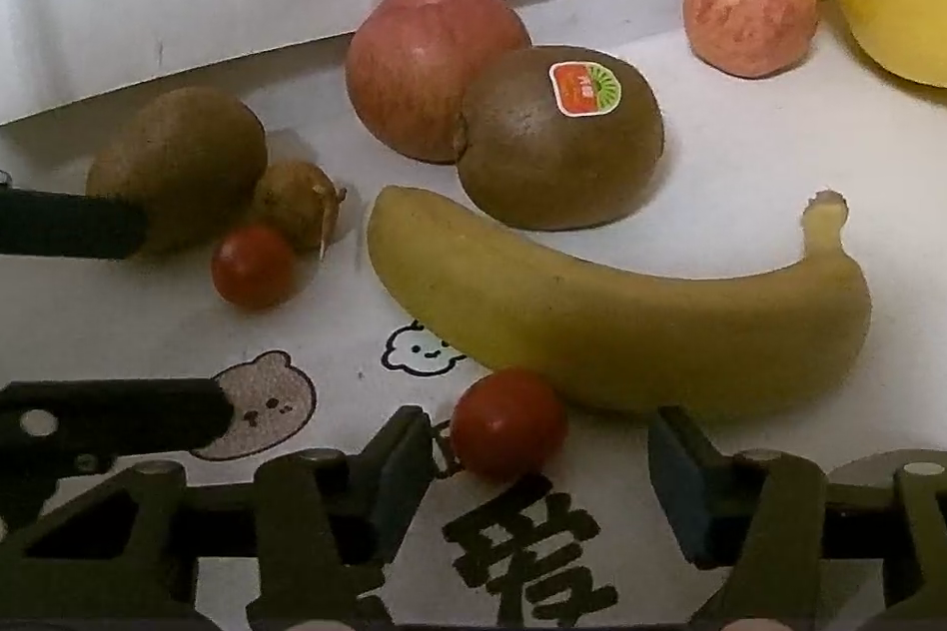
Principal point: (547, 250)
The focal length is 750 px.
Operator: so where's the curved banana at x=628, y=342 relative to the camera? x, y, z please, in inches, axes x right, y down, z forward.
Robot: (0.8, 0.9, 6.7)
Operator: camera frame is x right, y down, z forward. where is the smaller apple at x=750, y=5, in inches?
Robot: (3.4, -3.9, 11.4)
Operator: The camera defines the axes x right, y down, z forward. What's the position of the brown kiwi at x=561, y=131 relative to it in inches?
Robot: (0.2, -1.3, 8.2)
